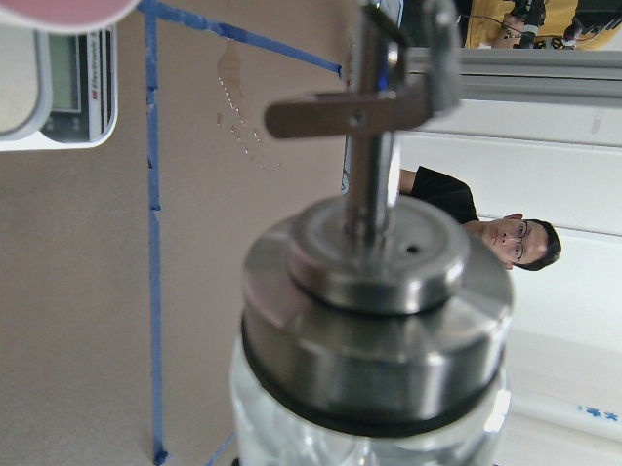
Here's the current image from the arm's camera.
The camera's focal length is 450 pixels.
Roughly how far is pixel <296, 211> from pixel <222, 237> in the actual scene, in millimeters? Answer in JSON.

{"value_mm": 158}

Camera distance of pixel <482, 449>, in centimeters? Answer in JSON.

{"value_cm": 18.0}

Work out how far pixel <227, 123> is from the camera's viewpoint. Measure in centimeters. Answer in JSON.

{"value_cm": 37.6}

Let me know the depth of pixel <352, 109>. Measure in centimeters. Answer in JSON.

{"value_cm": 14.2}

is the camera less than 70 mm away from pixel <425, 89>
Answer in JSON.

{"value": false}

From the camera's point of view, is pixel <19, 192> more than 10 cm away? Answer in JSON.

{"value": true}

